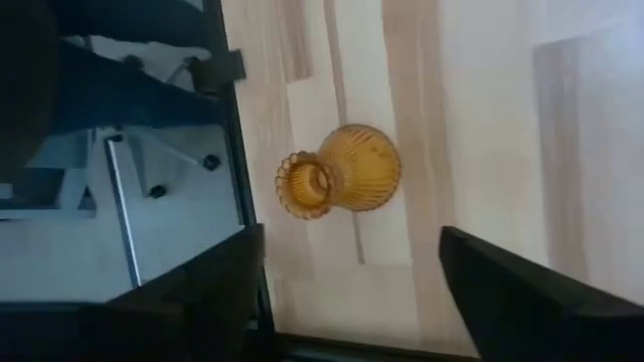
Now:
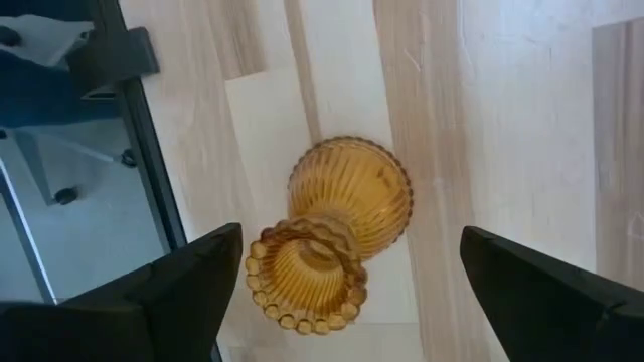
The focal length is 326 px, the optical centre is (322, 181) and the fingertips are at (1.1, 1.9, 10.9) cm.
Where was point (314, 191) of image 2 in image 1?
[333, 150]
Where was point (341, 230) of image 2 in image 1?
[336, 174]
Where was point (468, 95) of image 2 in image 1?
[447, 97]
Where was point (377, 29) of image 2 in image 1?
[386, 51]
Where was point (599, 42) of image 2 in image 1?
[539, 57]
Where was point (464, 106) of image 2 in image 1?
[444, 105]
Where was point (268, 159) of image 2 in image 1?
[311, 136]
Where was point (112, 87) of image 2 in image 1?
[216, 88]
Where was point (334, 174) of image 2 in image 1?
[346, 143]
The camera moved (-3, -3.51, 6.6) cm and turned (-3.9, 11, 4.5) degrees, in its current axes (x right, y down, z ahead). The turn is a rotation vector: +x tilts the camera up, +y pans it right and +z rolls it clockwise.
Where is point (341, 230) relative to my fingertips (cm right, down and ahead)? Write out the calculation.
In image 1: (336, 174)
Lens distortion: small
Corrected for the turn = (336, 174) rotated by (3.9, -11, -4.5) degrees = (272, 153)
Shift in y = 153 - 230 = -77 px
Pixels from centre = 153 - 181 = -28 px
Depth = (focal length * move down - pixels from centre * move ahead) / shift = (326 * (-3.51) - (-28) * 6.6) / (-77) = (-1144.26 - (-184.8)) / (-77) = -959.46 / (-77) = 12.5 cm
Right of the camera = (x - centre x) * depth / focal length = (341 - 322) * 12.5 / 326 = 0.7 cm
Down from the camera = (y - centre y) * depth / focal length = (230 - 181) * 12.5 / 326 = 1.9 cm
Offset = (right, down, depth) - fingertips = (0.7, 1.9, 12.5) - (1.1, 1.9, 10.9) = (-0.4, 0.0, 1.6) cm
Between the fingers? maybe
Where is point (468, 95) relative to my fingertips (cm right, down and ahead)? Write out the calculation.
In image 1: (447, 97)
Lens distortion: small
Corrected for the turn = (447, 97) rotated by (3.9, -11, -4.5) degrees = (374, 71)
Shift in x = 374 - 468 = -94 px
Pixels from centre = 374 - 322 = 52 px
Depth = (focal length * move right - pixels from centre * move ahead) / shift = (326 * (-3) - 52 * 6.6) / (-94) = (-978 - 343.2) / (-94) = -1321.2 / (-94) = 14.1 cm
Right of the camera = (x - centre x) * depth / focal length = (468 - 322) * 14.1 / 326 = 6.3 cm
Down from the camera = (y - centre y) * depth / focal length = (95 - 181) * 14.1 / 326 = -3.7 cm
Offset = (right, down, depth) - fingertips = (6.3, -3.7, 14.1) - (1.1, 1.9, 10.9) = (5.2, -5.6, 3.2) cm
Between the fingers? no
